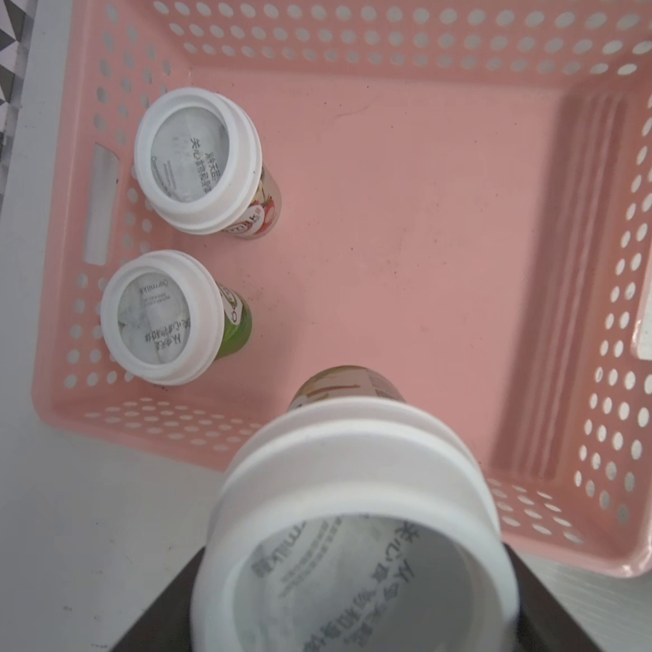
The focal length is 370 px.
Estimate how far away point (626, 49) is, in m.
0.202
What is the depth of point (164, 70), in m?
0.262
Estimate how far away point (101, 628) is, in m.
0.323
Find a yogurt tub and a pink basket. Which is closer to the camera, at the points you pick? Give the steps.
Yogurt tub: at (176, 320), depth ~ 21.6 cm
Pink basket: at (495, 132), depth ~ 24.8 cm
Comparison: 21.6 < 24.8
Closer to the camera: yogurt tub
